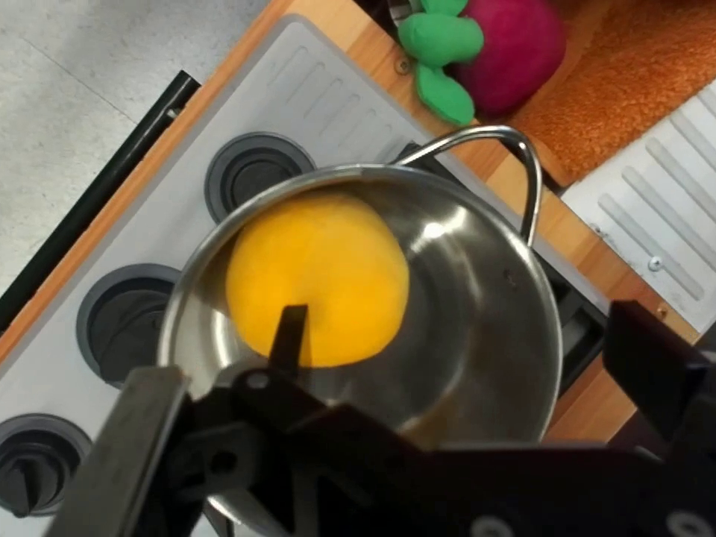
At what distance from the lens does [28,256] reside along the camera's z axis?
76.0 cm

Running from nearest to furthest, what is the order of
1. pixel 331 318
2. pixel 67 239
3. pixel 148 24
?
pixel 331 318 → pixel 67 239 → pixel 148 24

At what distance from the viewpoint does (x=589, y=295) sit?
0.256m

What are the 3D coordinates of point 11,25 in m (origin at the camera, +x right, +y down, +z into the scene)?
(-0.438, -0.307, 0.706)

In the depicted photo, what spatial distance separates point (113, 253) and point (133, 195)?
27 millimetres

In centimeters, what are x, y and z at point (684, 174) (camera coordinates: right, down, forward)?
(16.4, -4.7, 27.0)

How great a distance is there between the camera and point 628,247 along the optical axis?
0.899 ft

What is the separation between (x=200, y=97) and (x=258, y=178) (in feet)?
0.154

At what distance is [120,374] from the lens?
0.238m

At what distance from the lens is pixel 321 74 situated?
0.233m

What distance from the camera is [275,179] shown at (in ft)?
0.763

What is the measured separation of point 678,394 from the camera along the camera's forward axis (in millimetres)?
115

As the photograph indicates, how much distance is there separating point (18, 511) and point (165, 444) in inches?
8.06

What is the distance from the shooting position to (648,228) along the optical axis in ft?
0.897

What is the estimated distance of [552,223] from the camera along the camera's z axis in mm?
267

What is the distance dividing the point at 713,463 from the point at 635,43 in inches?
9.58

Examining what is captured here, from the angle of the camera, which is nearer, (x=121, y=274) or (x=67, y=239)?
(x=121, y=274)

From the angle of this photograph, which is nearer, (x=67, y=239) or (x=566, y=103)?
(x=566, y=103)

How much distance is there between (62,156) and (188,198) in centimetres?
60.9

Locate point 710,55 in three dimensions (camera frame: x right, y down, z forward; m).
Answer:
(0.152, -0.092, 0.232)

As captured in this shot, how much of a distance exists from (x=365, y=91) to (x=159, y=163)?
0.095m

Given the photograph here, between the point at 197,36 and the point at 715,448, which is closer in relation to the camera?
the point at 715,448

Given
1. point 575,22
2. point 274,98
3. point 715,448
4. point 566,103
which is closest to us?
point 715,448
